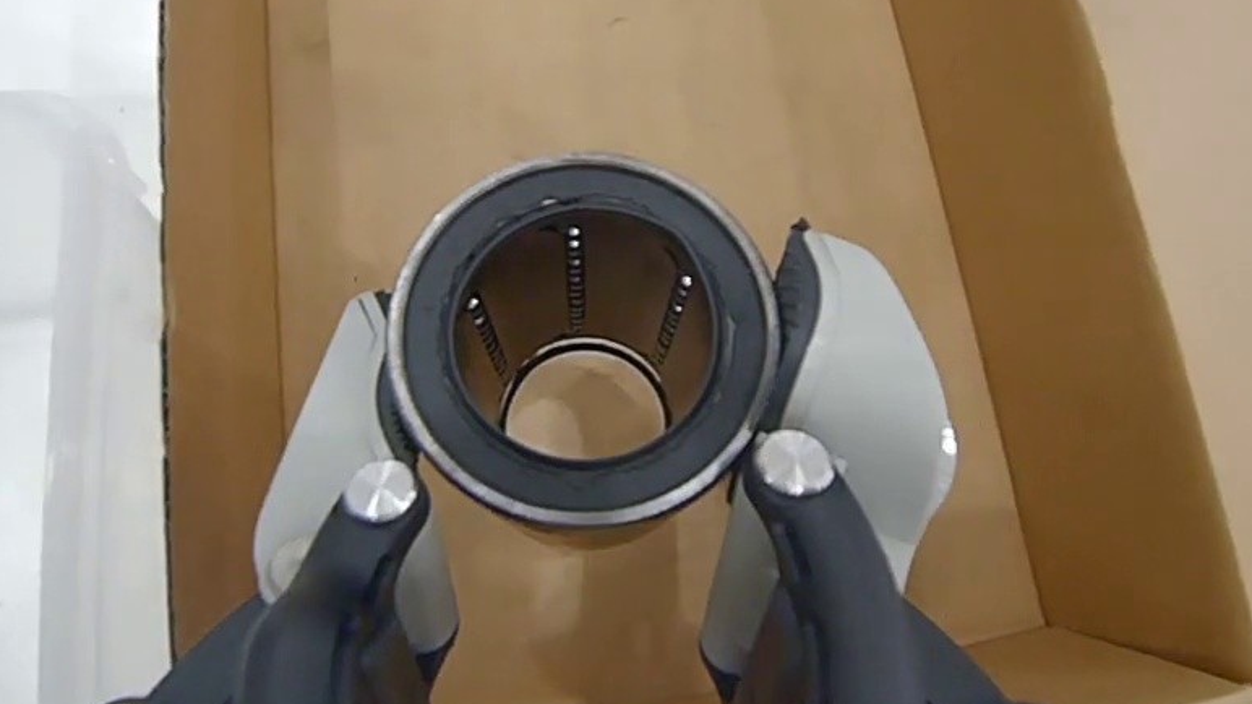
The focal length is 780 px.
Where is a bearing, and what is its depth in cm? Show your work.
Pixel: (594, 487)
Opposite edges: (581, 154), (581, 531)
Apparent span = 531 - 154 = 377 px
Real span: about 5.2 cm
Depth = focal length * real span / apparent span = 780 * 5.2 / 377 = 10.8 cm
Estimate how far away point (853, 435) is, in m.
0.097
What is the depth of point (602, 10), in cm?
24.8
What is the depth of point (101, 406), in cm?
12.0
